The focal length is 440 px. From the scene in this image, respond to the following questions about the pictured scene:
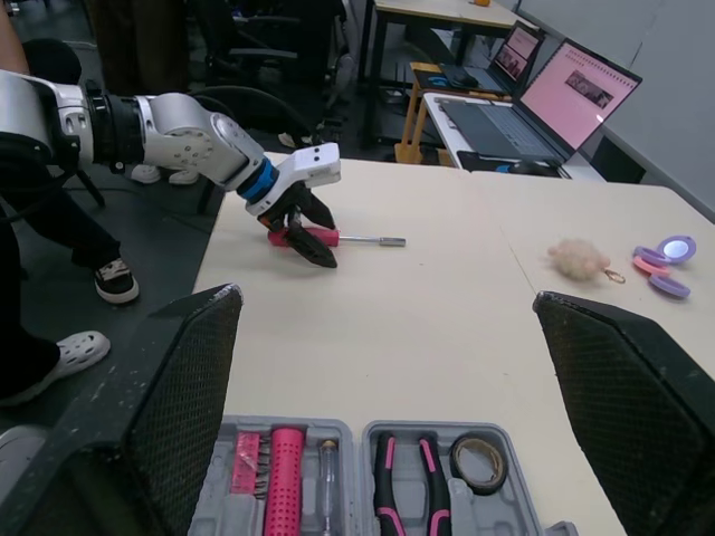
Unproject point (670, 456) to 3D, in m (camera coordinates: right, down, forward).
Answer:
(0.044, 0.026, 0.062)

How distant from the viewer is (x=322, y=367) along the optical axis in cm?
40.8

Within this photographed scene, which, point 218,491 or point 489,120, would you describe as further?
point 489,120

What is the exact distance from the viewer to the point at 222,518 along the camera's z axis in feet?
0.94

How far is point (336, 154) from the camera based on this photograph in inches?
19.72

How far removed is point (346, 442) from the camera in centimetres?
33.1

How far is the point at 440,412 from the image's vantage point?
15.11 inches

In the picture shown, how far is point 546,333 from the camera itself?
0.10m

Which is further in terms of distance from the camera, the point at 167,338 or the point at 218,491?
the point at 218,491

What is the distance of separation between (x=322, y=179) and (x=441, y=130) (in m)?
0.73

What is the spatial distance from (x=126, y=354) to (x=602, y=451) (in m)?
0.08

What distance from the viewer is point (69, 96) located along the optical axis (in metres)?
0.37

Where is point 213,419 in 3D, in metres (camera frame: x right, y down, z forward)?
(-0.027, 0.028, 0.082)

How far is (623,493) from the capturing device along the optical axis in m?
0.07

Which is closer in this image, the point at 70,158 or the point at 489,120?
the point at 70,158

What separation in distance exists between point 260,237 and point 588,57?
106.5 cm

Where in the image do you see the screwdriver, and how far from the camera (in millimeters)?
(352,239), 567 millimeters

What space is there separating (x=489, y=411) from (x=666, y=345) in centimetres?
34.6
